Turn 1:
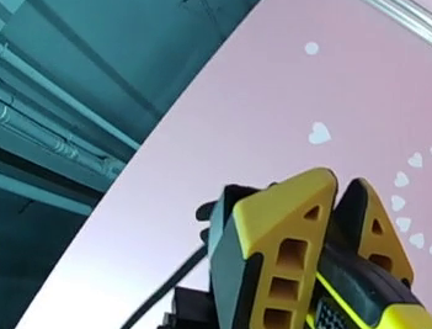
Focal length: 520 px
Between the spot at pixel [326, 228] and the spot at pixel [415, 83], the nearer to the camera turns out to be the spot at pixel [326, 228].
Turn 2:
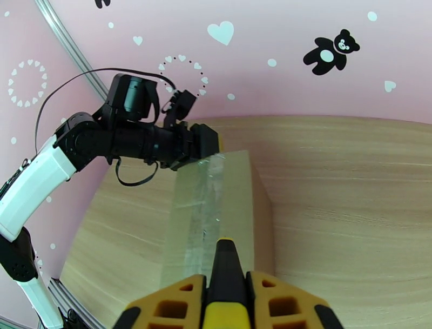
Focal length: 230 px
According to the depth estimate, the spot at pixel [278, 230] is 43 cm from the camera.
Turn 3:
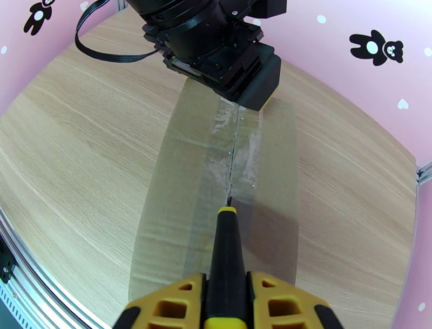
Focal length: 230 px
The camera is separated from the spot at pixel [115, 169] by 35 cm.
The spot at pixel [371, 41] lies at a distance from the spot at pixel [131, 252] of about 65 cm.
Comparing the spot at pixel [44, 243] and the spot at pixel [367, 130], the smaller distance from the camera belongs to the spot at pixel [44, 243].
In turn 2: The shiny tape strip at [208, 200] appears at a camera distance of 32 cm.
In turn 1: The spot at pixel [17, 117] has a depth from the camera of 276 cm.
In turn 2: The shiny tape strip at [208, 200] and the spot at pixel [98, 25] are 67 cm apart.
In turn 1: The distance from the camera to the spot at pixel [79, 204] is 367 cm.
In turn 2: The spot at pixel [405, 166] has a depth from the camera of 39 cm.
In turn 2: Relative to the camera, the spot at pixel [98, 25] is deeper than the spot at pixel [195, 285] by 45 cm.
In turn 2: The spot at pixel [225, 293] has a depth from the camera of 7 cm.
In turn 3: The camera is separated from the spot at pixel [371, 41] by 37 cm.
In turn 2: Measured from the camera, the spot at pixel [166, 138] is 35 cm away.
